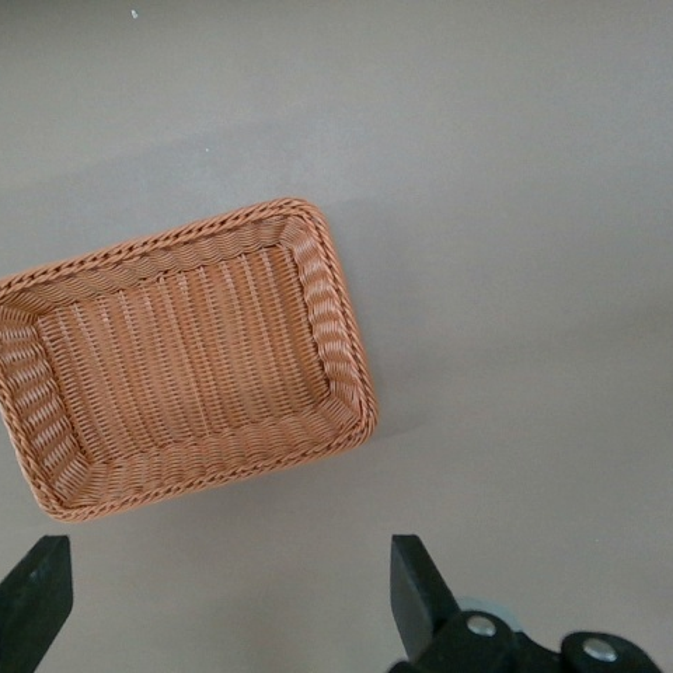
### How far are the pincers' tips from the brown basket at pixel (188, 358)? Tell me briefly.
41 cm.

